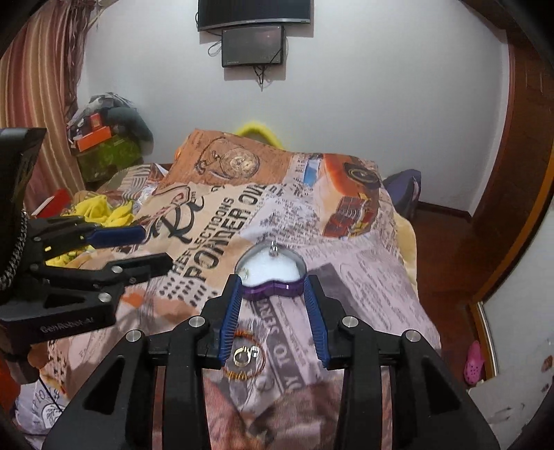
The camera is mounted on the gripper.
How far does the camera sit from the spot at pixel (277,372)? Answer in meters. 0.195 meters.
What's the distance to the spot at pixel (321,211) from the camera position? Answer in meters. 0.466 meters.
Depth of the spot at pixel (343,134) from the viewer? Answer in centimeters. 129.1 centimeters.
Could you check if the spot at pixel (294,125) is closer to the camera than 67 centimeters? No.
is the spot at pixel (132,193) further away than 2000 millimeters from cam No.
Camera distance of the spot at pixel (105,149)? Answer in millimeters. 1140 millimeters.
